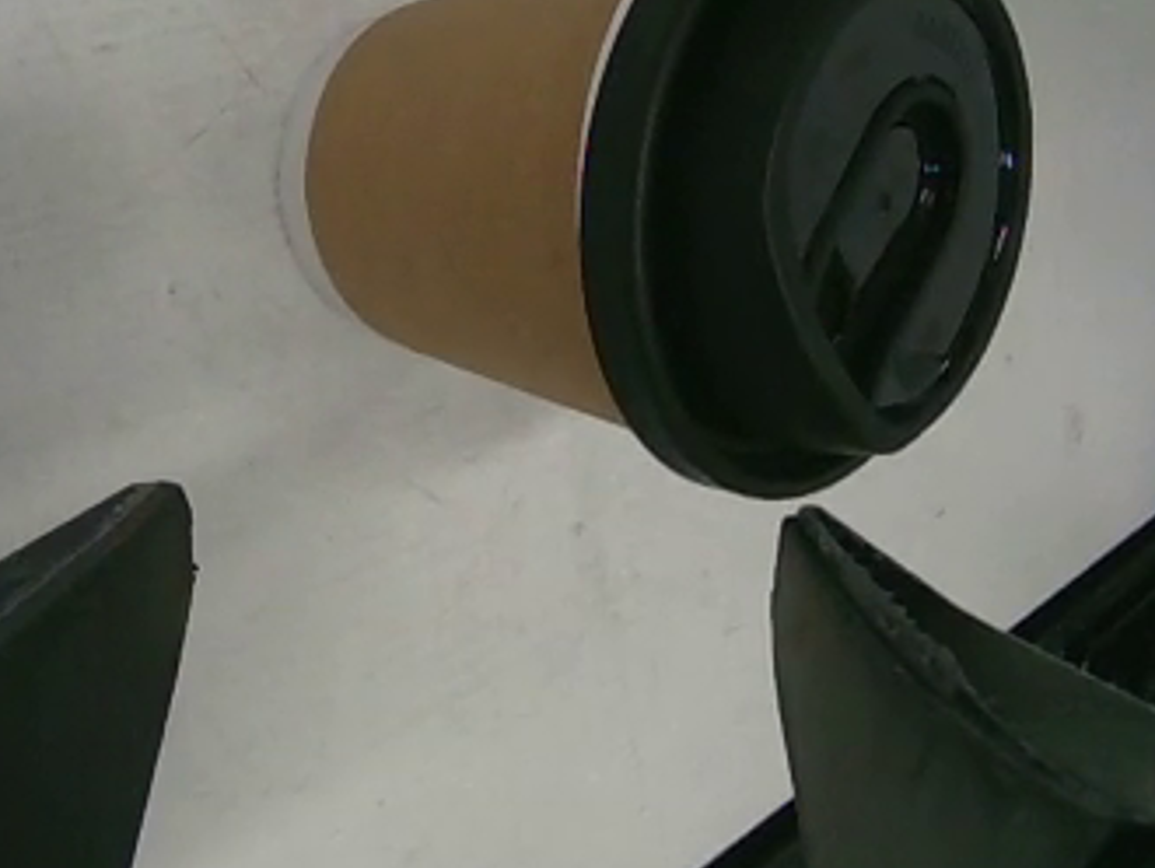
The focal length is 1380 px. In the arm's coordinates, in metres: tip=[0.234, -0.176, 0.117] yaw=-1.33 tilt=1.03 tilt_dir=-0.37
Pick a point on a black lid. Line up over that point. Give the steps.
Black lid: at (803, 159)
Spot straight below the gripper: (62, 422)
Error right in the picture ≈ 0.045 m
Error up in the picture ≈ 0.040 m
Picture right, in the arm's axes = (cos(yaw), sin(yaw)) = (cos(-1.33), sin(-1.33)) = (0.238, -0.971)
Picture up, in the arm's axes = (-sin(yaw), cos(yaw)) = (0.971, 0.238)
Move = error right * picture right + error up * picture up = 0.045 * (0.238, -0.971) + 0.040 * (0.971, 0.238) = (0.050, -0.034) m
New position = tip + move = (0.234, -0.176) + (0.050, -0.034) = (0.284, -0.210) m
Distance to move = sqrt(0.050^2 + (-0.034)^2) = 0.060 m
Lined up before the move (within 0.02 m)? 0.060 >= 0.02, so no
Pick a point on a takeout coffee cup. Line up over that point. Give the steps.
Takeout coffee cup: at (680, 180)
Spot straight below the gripper: (62, 422)
Error right in the picture ≈ 0.036 m
Error up in the picture ≈ 0.038 m
Picture right, in the arm's axes = (cos(yaw), sin(yaw)) = (cos(-1.33), sin(-1.33)) = (0.238, -0.971)
Picture up, in the arm's axes = (-sin(yaw), cos(yaw)) = (0.971, 0.238)
Move = error right * picture right + error up * picture up = 0.036 * (0.238, -0.971) + 0.038 * (0.971, 0.238) = (0.045, -0.026) m
New position = tip + move = (0.234, -0.176) + (0.045, -0.026) = (0.279, -0.202) m
Distance to move = sqrt(0.045^2 + (-0.026)^2) = 0.052 m
Lined up before the move (within 0.02 m)? 0.052 >= 0.02, so no
